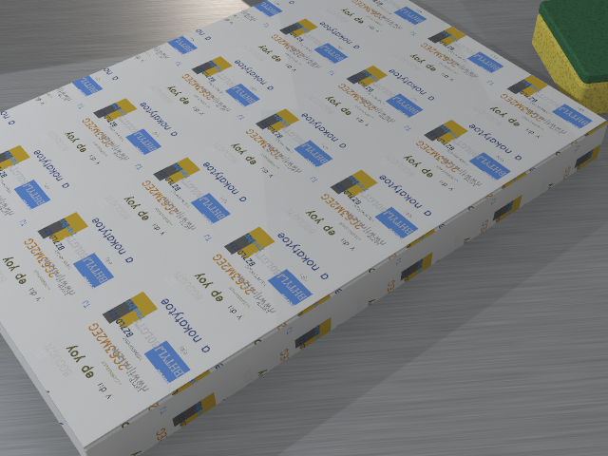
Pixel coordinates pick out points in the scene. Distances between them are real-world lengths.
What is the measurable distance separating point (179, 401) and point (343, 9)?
23.3cm

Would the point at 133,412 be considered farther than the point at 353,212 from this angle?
No

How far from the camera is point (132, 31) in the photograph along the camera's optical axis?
45.0cm

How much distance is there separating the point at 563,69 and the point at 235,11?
178 millimetres

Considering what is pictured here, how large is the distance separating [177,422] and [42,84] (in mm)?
213

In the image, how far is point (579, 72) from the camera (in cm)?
38.2

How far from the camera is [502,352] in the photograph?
0.996ft

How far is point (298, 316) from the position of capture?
0.957 ft

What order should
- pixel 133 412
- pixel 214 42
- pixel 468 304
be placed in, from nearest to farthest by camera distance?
pixel 133 412
pixel 468 304
pixel 214 42

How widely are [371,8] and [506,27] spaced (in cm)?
7.7

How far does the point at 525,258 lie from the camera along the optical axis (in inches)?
13.18

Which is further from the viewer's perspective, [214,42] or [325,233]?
[214,42]

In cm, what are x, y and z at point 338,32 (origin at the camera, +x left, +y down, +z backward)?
(-1.7, -9.5, -41.0)

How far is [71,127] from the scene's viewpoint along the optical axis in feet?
1.19

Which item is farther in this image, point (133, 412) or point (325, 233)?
point (325, 233)

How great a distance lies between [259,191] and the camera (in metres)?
0.33

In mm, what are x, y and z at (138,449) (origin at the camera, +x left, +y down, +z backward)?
(54, 72, -275)

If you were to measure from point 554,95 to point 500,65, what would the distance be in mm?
31

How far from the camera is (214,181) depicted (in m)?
0.34

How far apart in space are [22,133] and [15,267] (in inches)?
3.05

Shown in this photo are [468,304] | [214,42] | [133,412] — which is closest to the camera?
[133,412]

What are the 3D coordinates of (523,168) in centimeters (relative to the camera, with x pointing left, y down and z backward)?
(-8.9, -2.4, -34.1)

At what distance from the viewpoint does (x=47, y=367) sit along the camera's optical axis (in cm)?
27.8
